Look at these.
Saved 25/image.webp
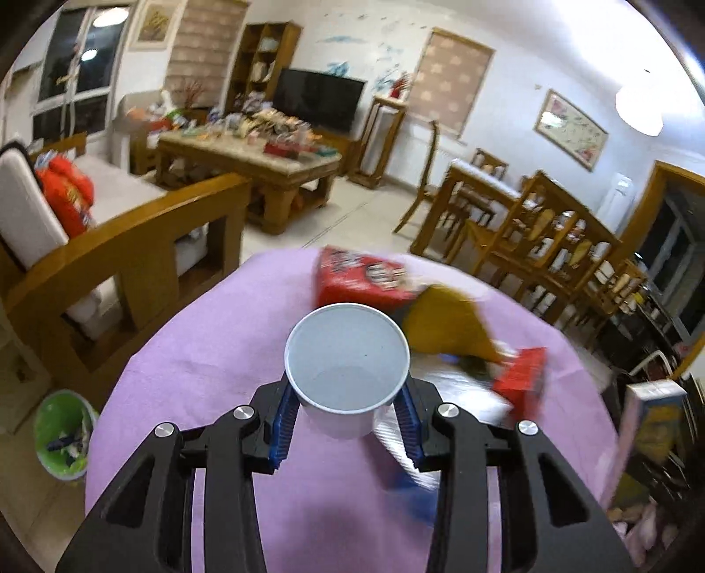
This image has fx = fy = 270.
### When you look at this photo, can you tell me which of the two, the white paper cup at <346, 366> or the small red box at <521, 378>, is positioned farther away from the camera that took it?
small red box

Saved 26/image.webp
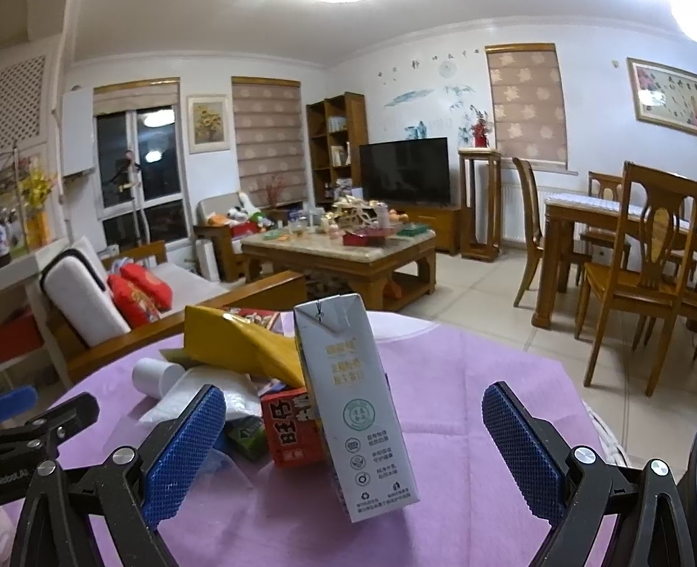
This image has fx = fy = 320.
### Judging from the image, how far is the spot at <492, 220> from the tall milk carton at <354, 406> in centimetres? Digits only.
322.3

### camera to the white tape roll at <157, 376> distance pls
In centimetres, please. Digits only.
24.4

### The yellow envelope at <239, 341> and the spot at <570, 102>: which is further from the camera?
spot at <570, 102>

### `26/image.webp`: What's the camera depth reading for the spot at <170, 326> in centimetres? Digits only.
77.3

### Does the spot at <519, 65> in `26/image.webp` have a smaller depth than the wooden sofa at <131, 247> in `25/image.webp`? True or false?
false

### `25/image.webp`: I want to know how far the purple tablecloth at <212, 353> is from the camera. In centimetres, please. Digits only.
16.8

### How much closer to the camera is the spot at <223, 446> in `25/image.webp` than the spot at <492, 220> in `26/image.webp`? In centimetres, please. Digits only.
287.7

